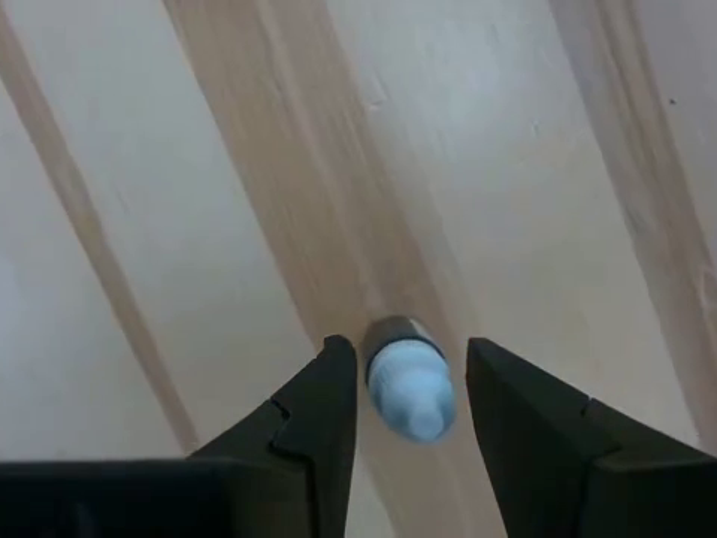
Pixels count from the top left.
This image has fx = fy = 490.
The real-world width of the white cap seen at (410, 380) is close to 1.8 cm.
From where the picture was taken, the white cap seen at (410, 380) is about 9.9 cm away.
